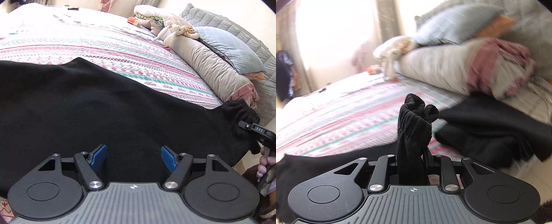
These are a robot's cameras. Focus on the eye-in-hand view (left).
Looking through the camera, the striped bedspread near (103, 43) is about 425 millimetres away.
From the viewpoint of this photo, the white plush toy near (172, 32) is 742 millimetres away.
The camera sees pixel (133, 172) at a depth of 155 millimetres.
The picture puts pixel (140, 49) at a depth of 540 millimetres.
The white plush toy near (172, 32) and the striped bedspread near (103, 43) sit about 599 millimetres from each other.
Looking at pixel (79, 36) and pixel (129, 76), the camera sits closer to pixel (129, 76).
For pixel (186, 161) versus pixel (115, 142), the deeper object is pixel (115, 142).
